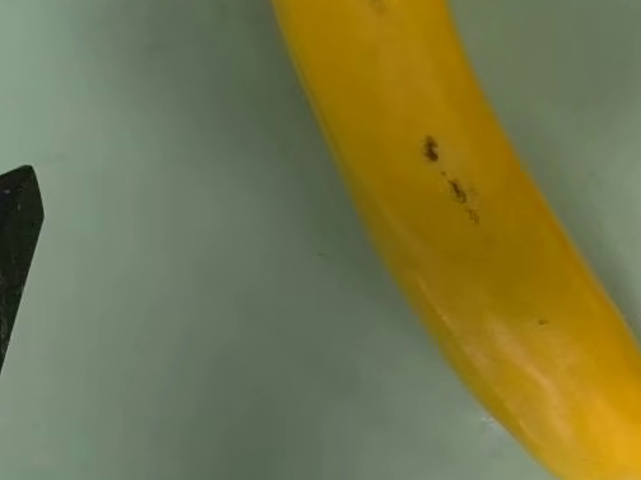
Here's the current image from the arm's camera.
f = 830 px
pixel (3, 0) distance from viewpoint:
7.5 in
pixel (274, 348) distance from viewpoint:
7.9 in
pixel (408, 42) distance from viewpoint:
5.9 in
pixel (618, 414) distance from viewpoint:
6.4 in
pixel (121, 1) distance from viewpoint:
7.4 in
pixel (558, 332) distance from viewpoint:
6.3 in
